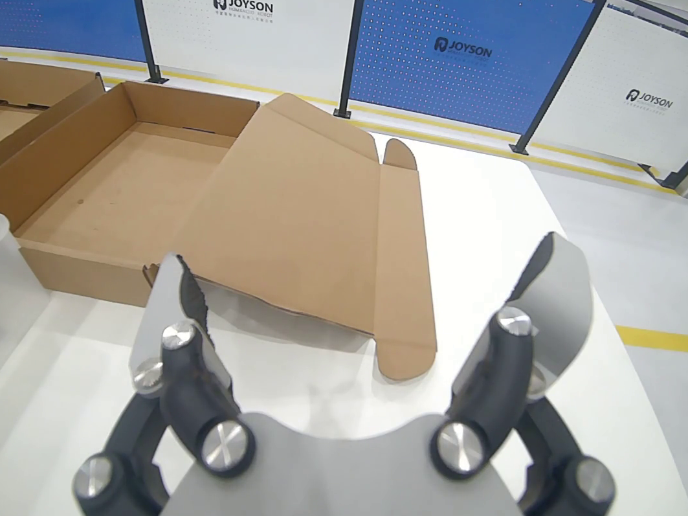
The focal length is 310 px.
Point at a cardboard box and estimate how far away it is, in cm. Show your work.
Location: (290, 214)
Edges: (20, 152), (426, 259)
Apparent size = √((426 - 20)² + (259 - 152)²) = 420 px
Real size ≈ 48.2 cm
Depth = focal length × real size / apparent size = 310 × 48.2 / 420 = 35.6 cm
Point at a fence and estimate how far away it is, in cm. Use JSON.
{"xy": [529, 50], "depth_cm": 200.7}
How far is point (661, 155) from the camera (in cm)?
236.7
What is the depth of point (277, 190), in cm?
35.4
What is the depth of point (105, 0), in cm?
199.6
